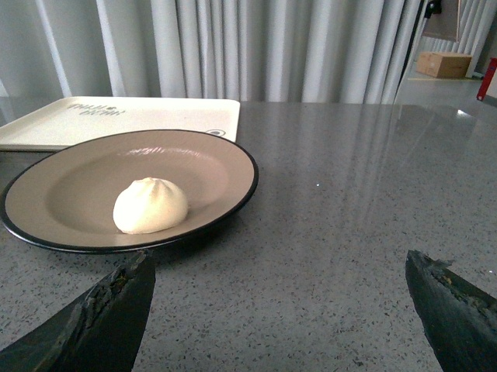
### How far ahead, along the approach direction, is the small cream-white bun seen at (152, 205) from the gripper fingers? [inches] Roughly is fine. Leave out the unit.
4

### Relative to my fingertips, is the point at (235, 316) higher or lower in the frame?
lower

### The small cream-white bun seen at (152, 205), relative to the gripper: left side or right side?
left

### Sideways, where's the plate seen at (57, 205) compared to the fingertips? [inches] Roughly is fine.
7 to the left

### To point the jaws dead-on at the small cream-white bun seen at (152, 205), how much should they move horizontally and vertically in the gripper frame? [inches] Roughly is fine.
3 to the left, 2 down

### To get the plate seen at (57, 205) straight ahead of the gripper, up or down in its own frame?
down

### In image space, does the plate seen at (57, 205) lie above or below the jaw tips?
above

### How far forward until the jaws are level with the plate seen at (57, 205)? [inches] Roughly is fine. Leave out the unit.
6

